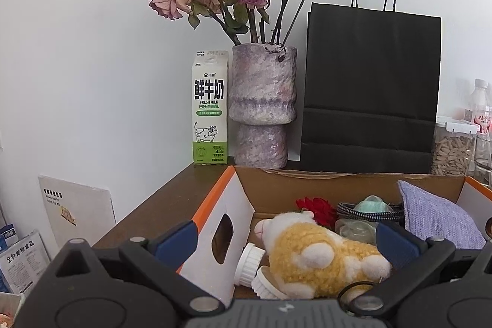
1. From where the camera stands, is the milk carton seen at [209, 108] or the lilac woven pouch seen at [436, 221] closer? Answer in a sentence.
Of the lilac woven pouch seen at [436, 221] and the milk carton seen at [209, 108], the one nearer the lens is the lilac woven pouch.
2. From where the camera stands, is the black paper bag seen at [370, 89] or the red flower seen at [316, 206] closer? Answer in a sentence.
Of the red flower seen at [316, 206] and the black paper bag seen at [370, 89], the one nearer the lens is the red flower.
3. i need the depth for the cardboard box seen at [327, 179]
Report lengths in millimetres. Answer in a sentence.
From the lens, the cardboard box seen at [327, 179] is about 352mm away.
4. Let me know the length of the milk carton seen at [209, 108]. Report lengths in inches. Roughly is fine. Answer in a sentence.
The longest measurement of the milk carton seen at [209, 108] is around 9in.
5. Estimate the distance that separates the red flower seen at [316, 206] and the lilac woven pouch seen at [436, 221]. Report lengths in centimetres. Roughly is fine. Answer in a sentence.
The distance from the red flower seen at [316, 206] to the lilac woven pouch seen at [436, 221] is 14cm.
